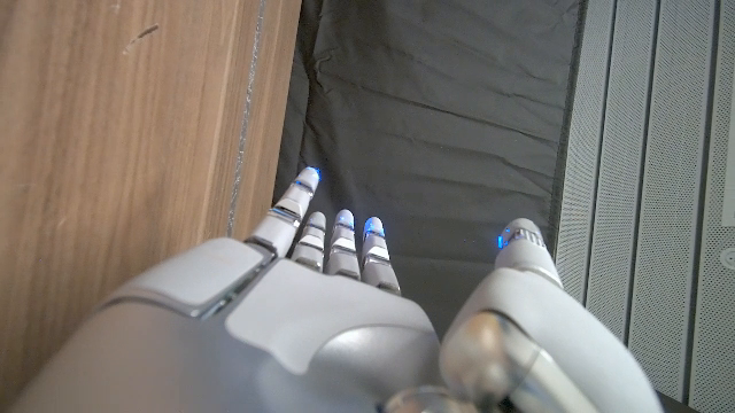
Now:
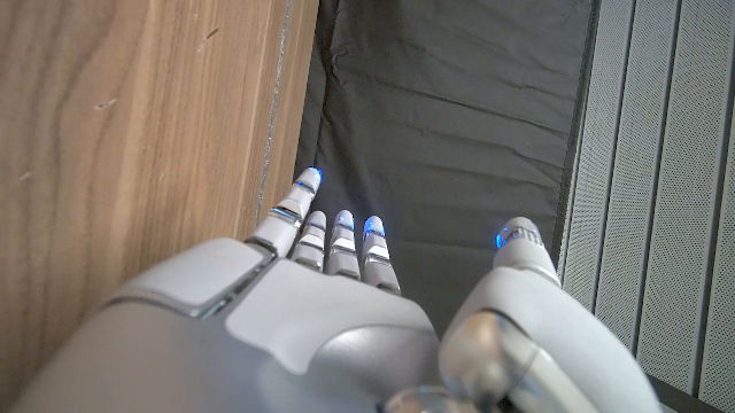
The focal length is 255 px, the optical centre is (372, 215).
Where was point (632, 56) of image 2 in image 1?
[613, 66]
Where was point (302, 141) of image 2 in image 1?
[283, 152]
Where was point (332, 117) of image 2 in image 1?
[316, 126]
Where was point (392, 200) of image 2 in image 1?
[380, 211]
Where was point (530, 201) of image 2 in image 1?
[521, 211]
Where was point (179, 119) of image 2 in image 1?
[94, 141]
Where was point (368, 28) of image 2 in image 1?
[353, 33]
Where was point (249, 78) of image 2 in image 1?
[210, 86]
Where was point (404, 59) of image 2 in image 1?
[391, 65]
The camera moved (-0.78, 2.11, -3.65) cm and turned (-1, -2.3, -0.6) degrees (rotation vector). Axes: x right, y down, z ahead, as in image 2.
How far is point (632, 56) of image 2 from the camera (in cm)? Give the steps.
Same point in image 1: (613, 66)
Lens distortion: small, but non-square pixels can throw off triangulation
Depth ≈ 137.5 cm
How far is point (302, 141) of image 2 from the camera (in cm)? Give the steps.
Same point in image 1: (283, 152)
Lens distortion: small
With the camera's turn undone = (283, 152) rotated by (1, 2.3, 0.6) degrees = (295, 147)
Shift in x = 295 - 302 = -7 px, too small to triangulate
Depth ≈ 65.5 cm
